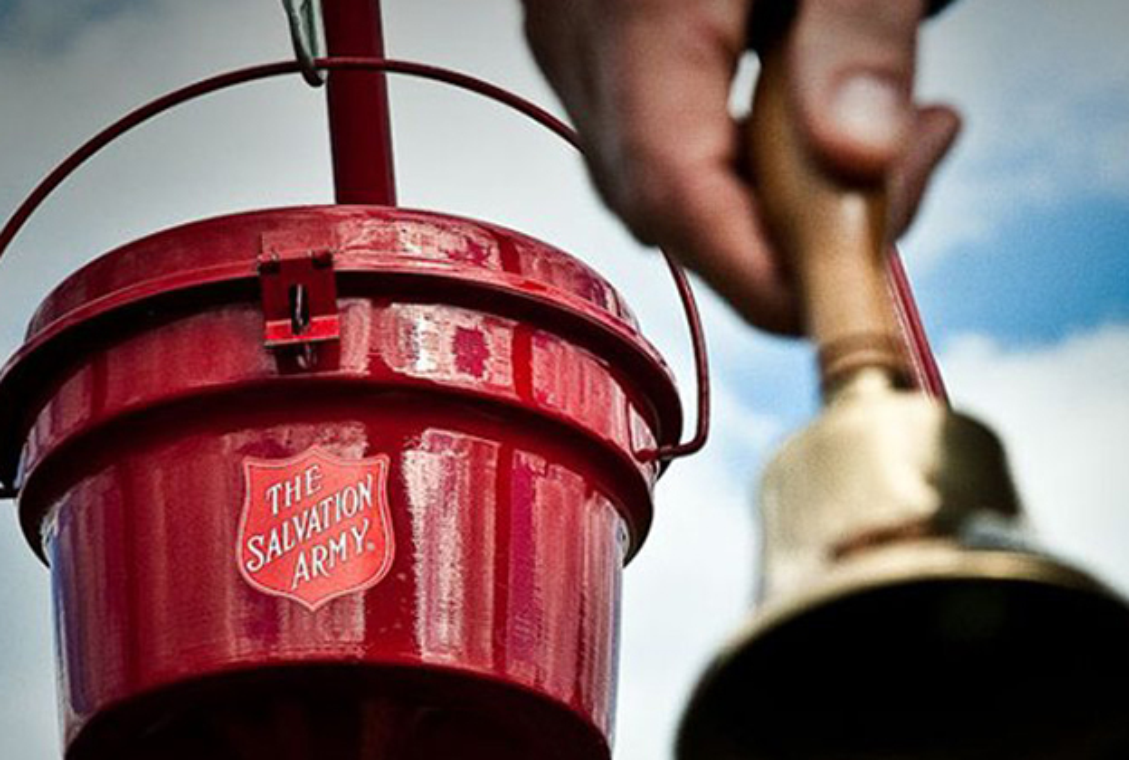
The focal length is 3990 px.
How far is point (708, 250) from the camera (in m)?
0.953
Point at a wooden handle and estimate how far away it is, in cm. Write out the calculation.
Location: (824, 237)
Edges: (762, 53), (896, 379)
Span in the image = √((896 - 762)² + (379 - 53)²) = 352 px
Real span ≈ 8.5 cm
Distance from the camera = focal length · real span / span in the image = 3990 · 8.5 / 352 = 96.3 cm
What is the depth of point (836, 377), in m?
0.974
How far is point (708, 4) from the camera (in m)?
0.970
